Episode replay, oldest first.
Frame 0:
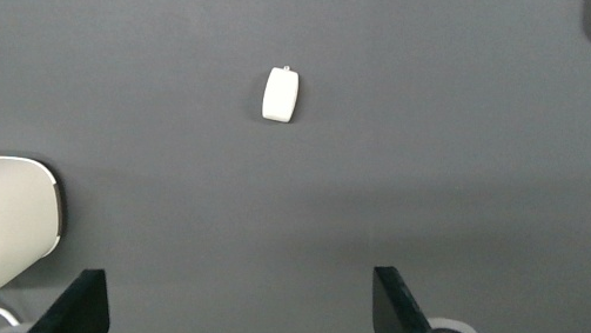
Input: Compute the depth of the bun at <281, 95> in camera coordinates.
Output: 540 mm.
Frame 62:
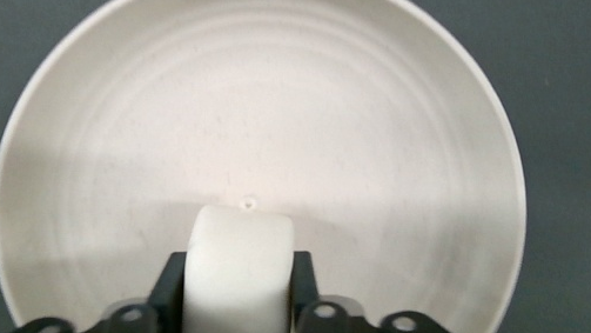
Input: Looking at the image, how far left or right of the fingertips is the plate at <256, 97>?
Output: Right by 5 mm.
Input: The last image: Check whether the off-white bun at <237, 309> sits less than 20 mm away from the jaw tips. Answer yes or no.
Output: No.
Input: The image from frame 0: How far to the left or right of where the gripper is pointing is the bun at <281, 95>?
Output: Right by 23 mm.
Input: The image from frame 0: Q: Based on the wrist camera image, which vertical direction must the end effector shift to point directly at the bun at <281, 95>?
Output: Up.
